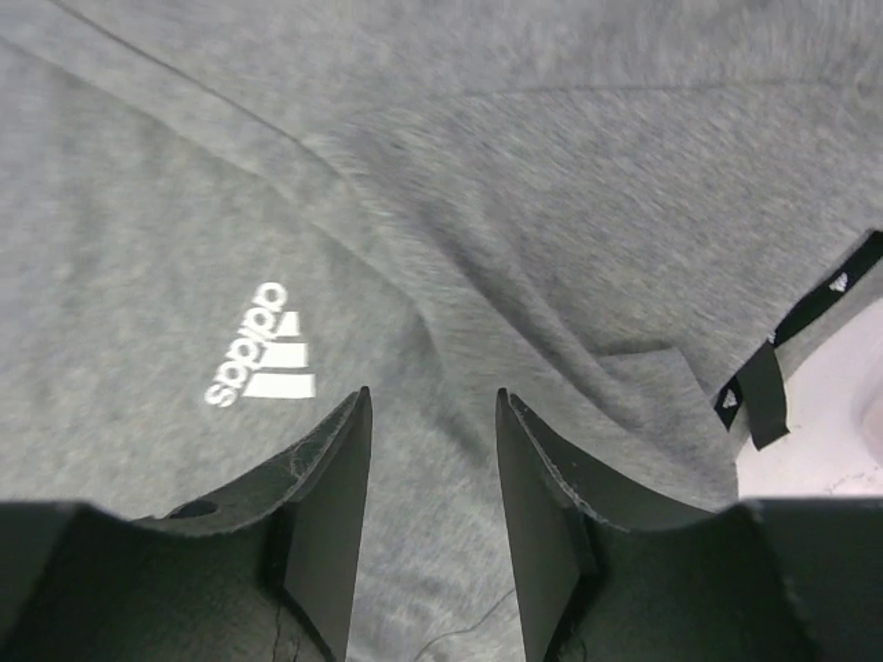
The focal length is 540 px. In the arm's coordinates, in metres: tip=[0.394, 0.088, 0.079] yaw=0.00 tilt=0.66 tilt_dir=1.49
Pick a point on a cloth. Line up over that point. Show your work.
Cloth: at (569, 203)
Going straight down, the gripper lands at: (424, 353)
Offset right in the image ≈ 0.052 m
Offset up in the image ≈ 0.056 m
Image right, in the arm's axes = (cos(yaw), sin(yaw)) = (cos(0.00), sin(0.00)) = (1.000, 0.000)
Image up, in the arm's axes = (-sin(yaw), cos(yaw)) = (0.000, 1.000)
Move = offset right · image right + offset up · image up = 0.052 · (1.000, 0.000) + 0.056 · (0.000, 1.000) = (0.052, 0.056) m
New position = tip + move = (0.394, 0.088) + (0.052, 0.056) = (0.446, 0.144) m
Distance to move = √(0.052² + 0.056²) = 0.076 m
Lined up already (within 0.02 m)? 0.076 ≥ 0.02, so no
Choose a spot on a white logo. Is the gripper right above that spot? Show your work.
White logo: at (253, 355)
Going straight down, the gripper lands at: (424, 353)
Offset right in the image ≈ -0.066 m
Offset up in the image ≈ 0.001 m
Image right, in the arm's axes = (cos(yaw), sin(yaw)) = (cos(0.00), sin(0.00)) = (1.000, 0.000)
Image up, in the arm's axes = (-sin(yaw), cos(yaw)) = (0.000, 1.000)
Move = offset right · image right + offset up · image up = -0.066 · (1.000, 0.000) + 0.001 · (0.000, 1.000) = (-0.066, 0.001) m
New position = tip + move = (0.394, 0.088) + (-0.066, 0.001) = (0.328, 0.089) m
Distance to move = √((-0.066)² + 0.001²) = 0.066 m
Lined up (within 0.02 m)? 0.066 ≥ 0.02, so no
